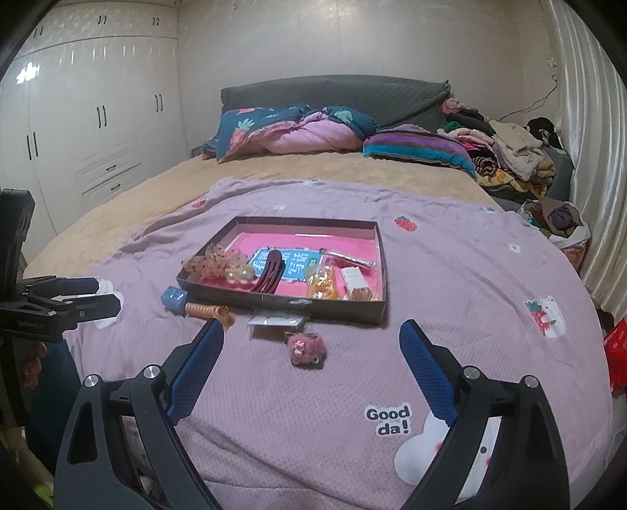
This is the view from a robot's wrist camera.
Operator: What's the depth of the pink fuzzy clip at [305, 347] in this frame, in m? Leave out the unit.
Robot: 0.242
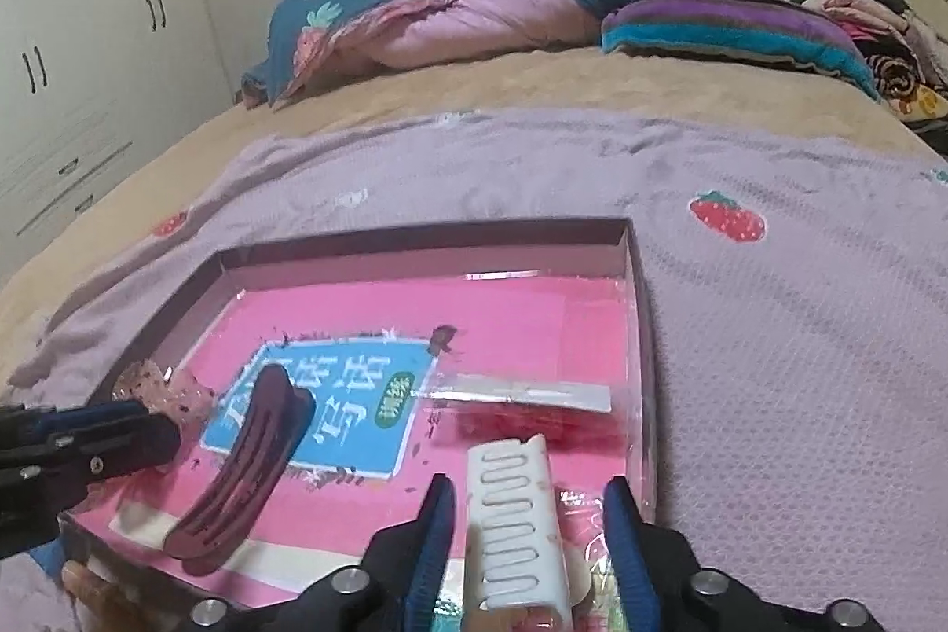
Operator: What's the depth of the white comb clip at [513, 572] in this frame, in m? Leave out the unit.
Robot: 0.116
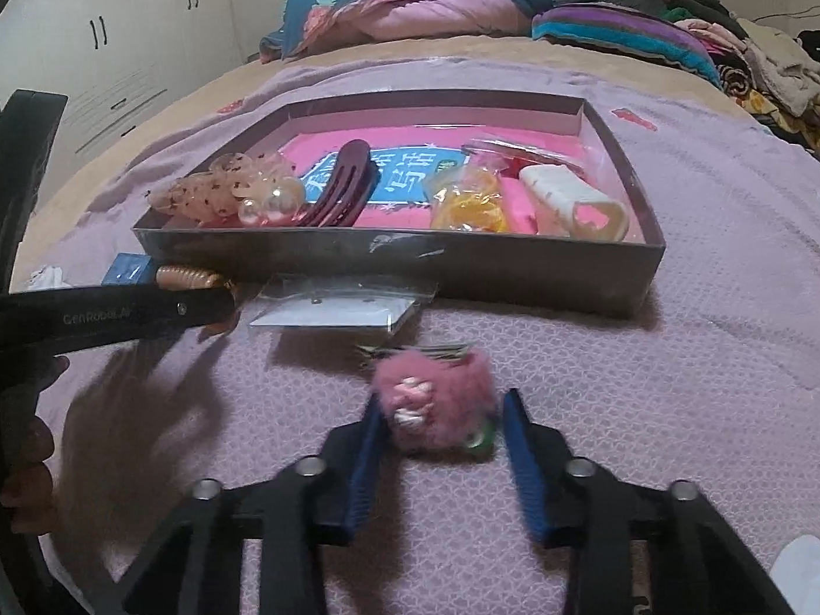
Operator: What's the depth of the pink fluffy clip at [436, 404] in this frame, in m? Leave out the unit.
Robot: 0.103
